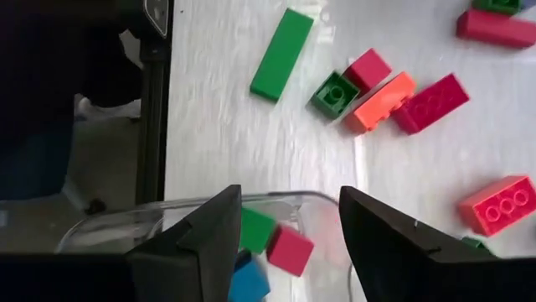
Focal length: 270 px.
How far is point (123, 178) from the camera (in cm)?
100.3
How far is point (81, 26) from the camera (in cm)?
45.8
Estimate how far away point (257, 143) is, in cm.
26.4
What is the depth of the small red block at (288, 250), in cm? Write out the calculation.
Actual span ≈ 3.2 cm
Edges: (280, 268), (298, 233)
Span in the image = √((298 − 280)² + (268 − 233)²) = 39 px
Distance = focal length × actual span / span in the image = 270 × 3.2 / 39 = 22.2 cm
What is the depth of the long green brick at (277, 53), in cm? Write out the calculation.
Actual span ≈ 2.9 cm
Edges: (267, 49), (295, 61)
Span in the image = √((295 − 267)² + (61 − 49)²) = 30 px
Distance = focal length × actual span / span in the image = 270 × 2.9 / 30 = 26.1 cm
